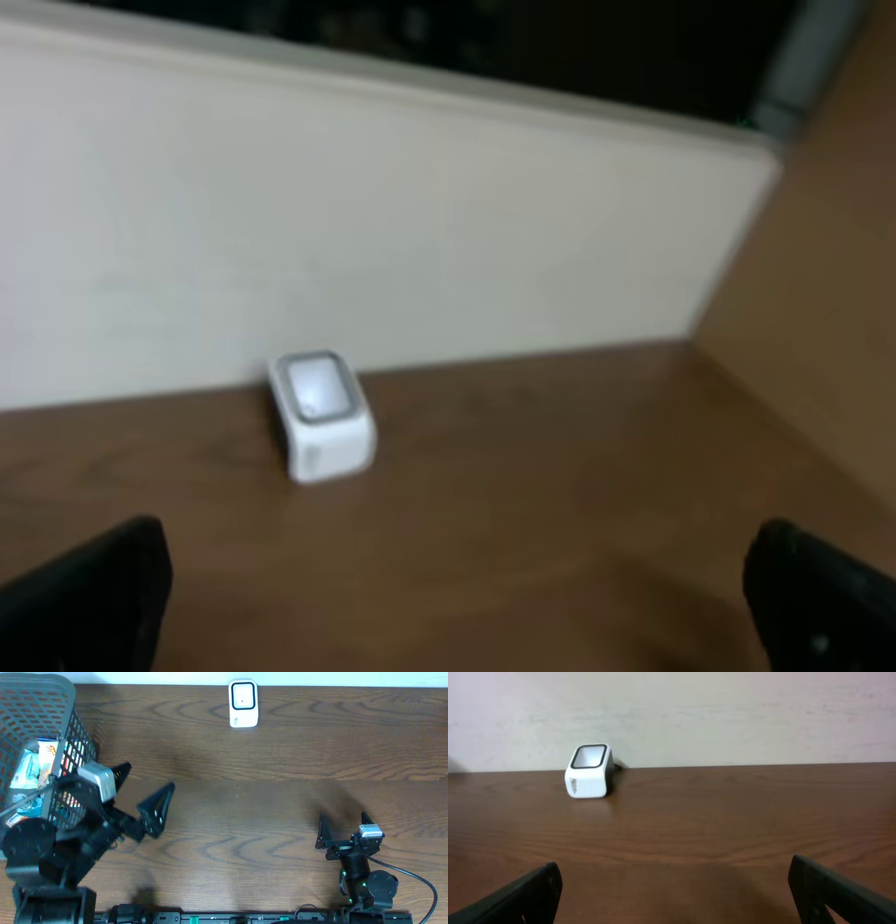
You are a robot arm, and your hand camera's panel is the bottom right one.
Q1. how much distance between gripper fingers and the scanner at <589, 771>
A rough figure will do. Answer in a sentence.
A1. Right now, the scanner at <589, 771> is 43cm from the gripper tips.

